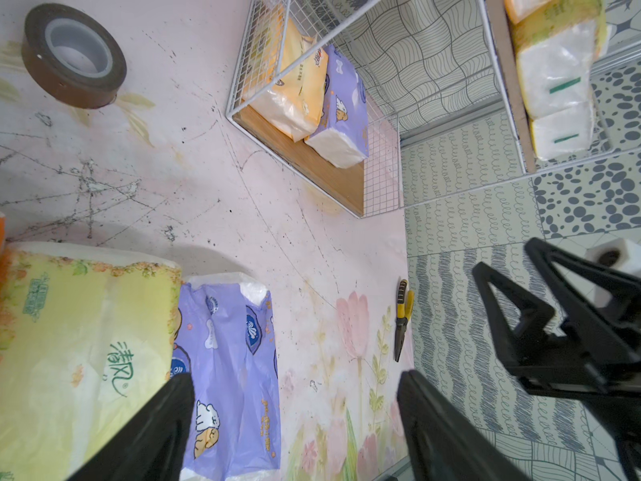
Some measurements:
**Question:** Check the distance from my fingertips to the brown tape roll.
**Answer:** 26.0 cm.

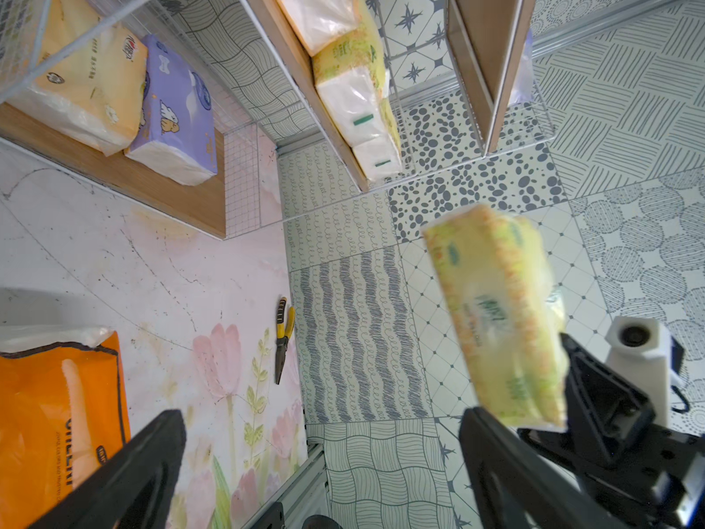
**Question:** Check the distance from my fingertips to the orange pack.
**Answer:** 19.2 cm.

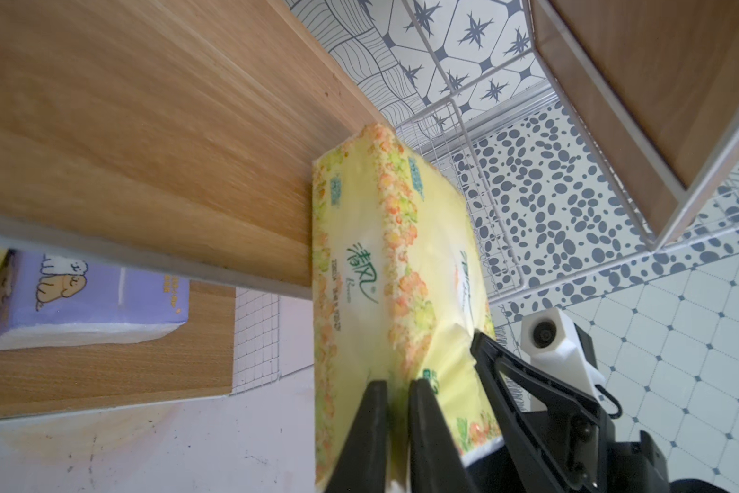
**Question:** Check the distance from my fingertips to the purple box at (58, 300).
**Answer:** 23.4 cm.

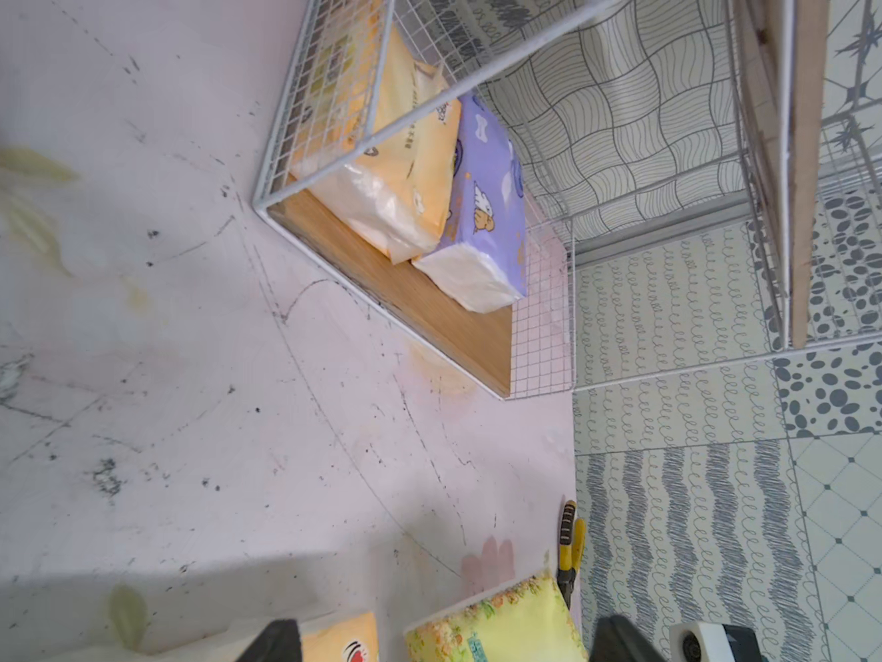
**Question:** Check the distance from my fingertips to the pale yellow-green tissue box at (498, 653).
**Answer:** 16.5 cm.

